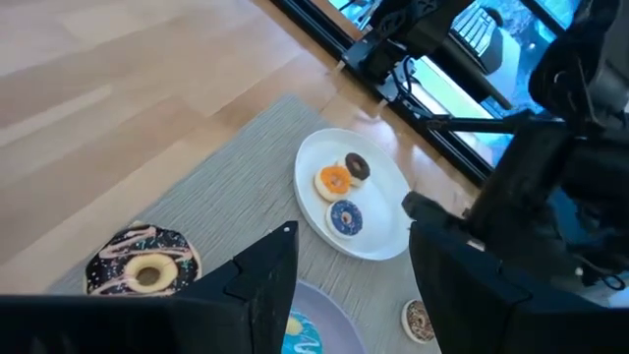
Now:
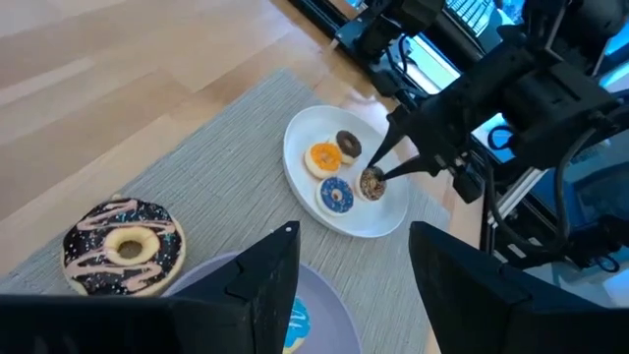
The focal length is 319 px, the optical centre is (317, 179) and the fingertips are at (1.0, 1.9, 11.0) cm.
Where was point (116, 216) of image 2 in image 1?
[136, 244]
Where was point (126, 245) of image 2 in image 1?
[145, 271]
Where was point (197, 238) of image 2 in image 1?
[211, 262]
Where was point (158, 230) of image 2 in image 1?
[176, 257]
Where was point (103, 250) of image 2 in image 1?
[124, 278]
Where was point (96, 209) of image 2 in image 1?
[118, 237]
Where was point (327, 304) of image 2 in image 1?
[339, 328]
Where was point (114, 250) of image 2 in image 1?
[134, 277]
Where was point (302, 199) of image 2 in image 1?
[312, 222]
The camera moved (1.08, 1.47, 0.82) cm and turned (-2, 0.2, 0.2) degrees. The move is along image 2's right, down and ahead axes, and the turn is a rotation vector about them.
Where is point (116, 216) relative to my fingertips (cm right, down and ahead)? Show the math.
Match in image 1: (136, 244)
Lens distortion: small
Corrected for the turn = (136, 244) rotated by (2, -0.2, -0.2) degrees = (136, 233)
Parallax in x = 136 − 116 = 20 px
Pixels from centre = 136 − 317 = -181 px
Depth = (focal length × move right − pixels from centre × move ahead) / parallax = (319 × 1.08 − (-181) × 0.82) / 20 = (344.52 − (-148.42)) / 20 = 492.94 / 20 = 24.6 cm
Right of the camera ≈ -15.7 cm
Down from the camera ≈ 2.9 cm
From the fingertips = (right, down, depth) − fingertips = (-15.7, 2.9, 24.6) − (1.0, 1.9, 11.0) = (-16.7, 1.0, 13.6) cm
Would the fingertips close on that exact spot? no
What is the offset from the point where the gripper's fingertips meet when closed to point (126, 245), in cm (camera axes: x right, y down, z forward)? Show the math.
Match in image 1: (145, 271)
Lens distortion: small
Corrected for the turn = (145, 271) rotated by (2, -0.2, -0.2) degrees = (145, 260)
Parallax in x = 145 − 126 = 19 px
Pixels from centre = 145 − 317 = -172 px
Depth = (focal length × move right − pixels from centre × move ahead) / parallax = (319 × 1.08 − (-172) × 0.82) / 19 = (344.52 − (-141.04)) / 19 = 485.56 / 19 = 25.6 cm
Right of the camera ≈ -15.5 cm
Down from the camera ≈ 5.3 cm
From the fingertips = (right, down, depth) − fingertips = (-15.5, 5.3, 25.6) − (1.0, 1.9, 11.0) = (-16.5, 3.4, 14.6) cm
Would the fingertips close on that exact spot? no
